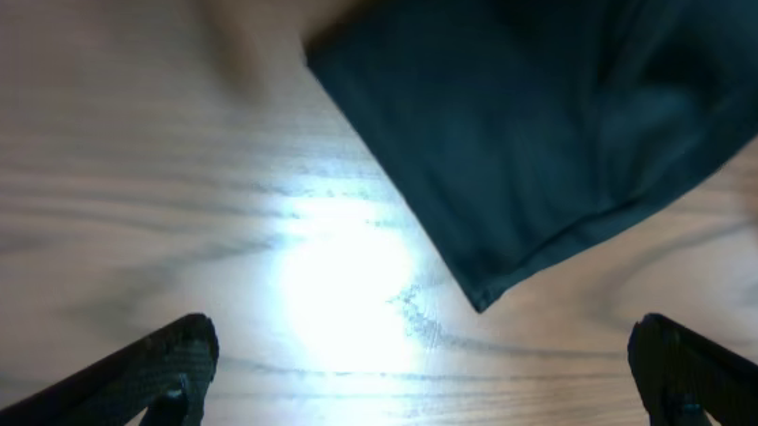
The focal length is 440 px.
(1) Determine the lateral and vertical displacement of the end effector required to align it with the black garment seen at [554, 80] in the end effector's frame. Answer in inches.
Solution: 1.9 in to the right, 1.3 in up
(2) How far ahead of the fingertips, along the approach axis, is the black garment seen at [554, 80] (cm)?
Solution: 9.2 cm
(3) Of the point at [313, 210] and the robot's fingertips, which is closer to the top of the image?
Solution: the point at [313, 210]
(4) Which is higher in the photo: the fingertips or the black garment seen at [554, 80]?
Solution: the black garment seen at [554, 80]
